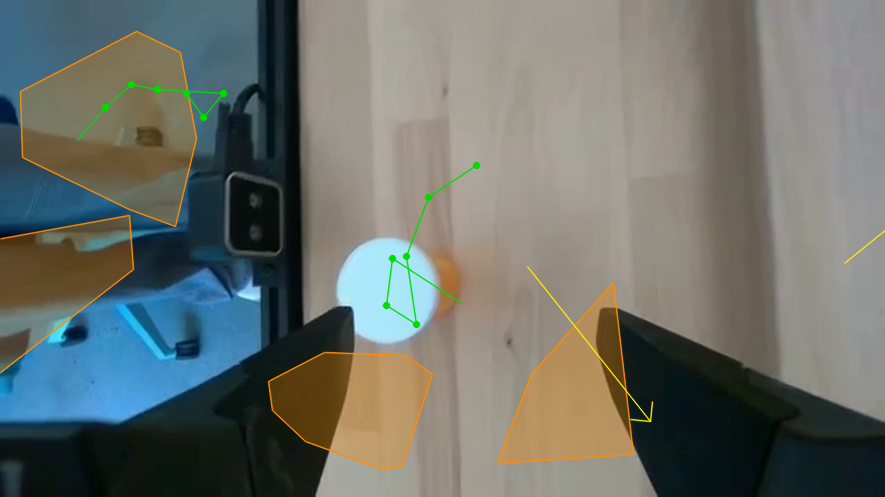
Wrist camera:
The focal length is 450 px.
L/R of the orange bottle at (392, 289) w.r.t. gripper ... left
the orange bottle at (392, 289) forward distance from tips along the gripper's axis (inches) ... 3
